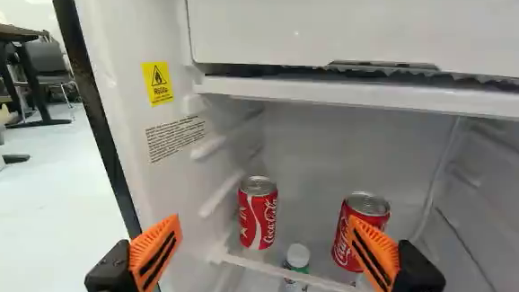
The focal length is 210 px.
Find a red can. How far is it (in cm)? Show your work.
Location: (258, 192)
Edges: (258, 176), (258, 249)
Size in the image = 249 − 176 = 73 px
True size ≈ 11.0 cm
Distance = focal length × true size ÷ size in the image = 210 × 11.0 ÷ 73 = 31.6 cm
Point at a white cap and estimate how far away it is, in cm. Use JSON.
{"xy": [297, 253], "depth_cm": 37.2}
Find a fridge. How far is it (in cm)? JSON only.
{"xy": [385, 56], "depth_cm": 16.3}
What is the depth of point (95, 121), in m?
0.166
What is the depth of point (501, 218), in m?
0.288
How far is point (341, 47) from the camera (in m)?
0.168
